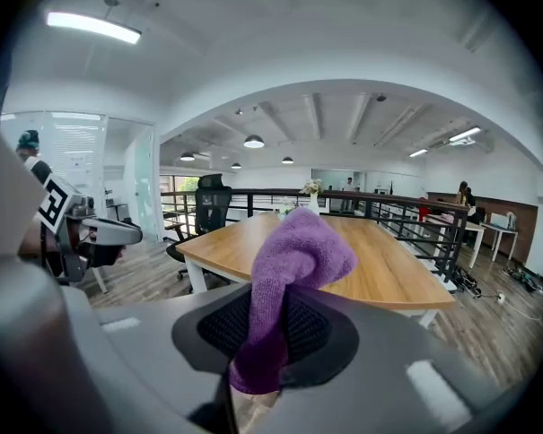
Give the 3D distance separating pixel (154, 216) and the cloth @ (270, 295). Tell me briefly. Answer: The estimated distance from the cloth @ (270, 295) to pixel (154, 216) is 3.075m.
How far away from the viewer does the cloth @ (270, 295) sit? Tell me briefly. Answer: In camera coordinates, the cloth @ (270, 295) has a depth of 0.088m.
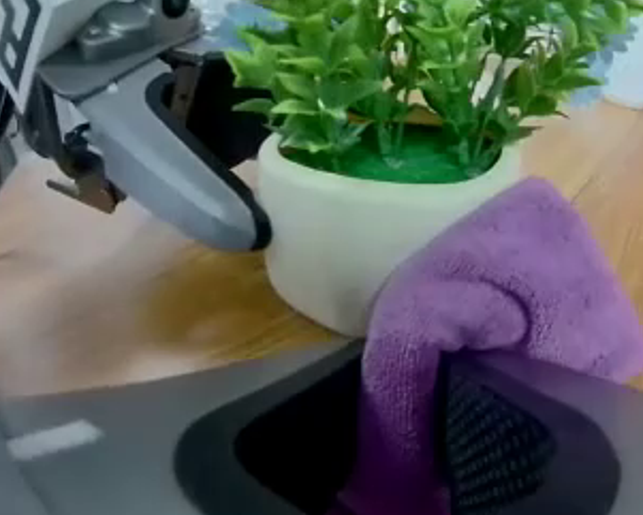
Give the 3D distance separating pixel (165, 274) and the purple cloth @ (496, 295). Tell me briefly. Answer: The estimated distance from the purple cloth @ (496, 295) to pixel (165, 274) is 0.183m.
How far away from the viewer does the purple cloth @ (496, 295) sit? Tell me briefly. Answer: In camera coordinates, the purple cloth @ (496, 295) has a depth of 0.090m.
